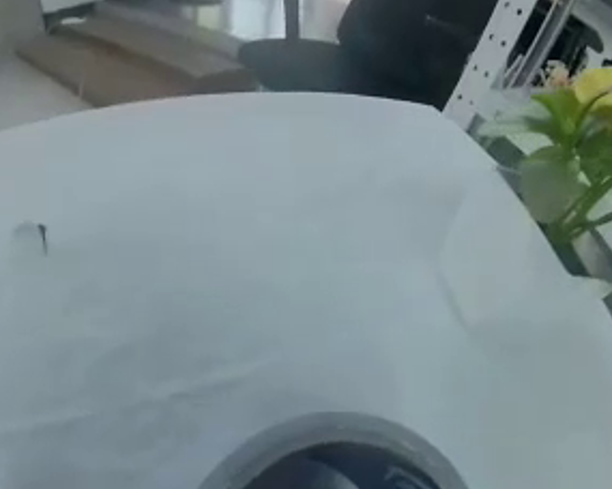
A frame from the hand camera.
Compare the depth of the white table at (142, 288) and point (316, 91). Which is farther? Answer in a sentence.
Of the two, the white table at (142, 288) and point (316, 91), the farther is point (316, 91).

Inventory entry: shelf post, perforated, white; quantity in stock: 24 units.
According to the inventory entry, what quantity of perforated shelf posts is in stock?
24 units

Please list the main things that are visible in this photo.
White surface, round grey-rimmed object, green plant, perforated white post, black chair-like object

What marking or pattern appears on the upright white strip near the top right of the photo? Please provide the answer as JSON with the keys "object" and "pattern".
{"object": "upright white strip", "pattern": "rows of small dark holes"}

Looking at this photo, what's the depth of point (409, 322)? Report lengths in centimetres. Answer in a sentence.
The camera sees point (409, 322) at a depth of 17.6 centimeters.

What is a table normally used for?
Holding or working on items

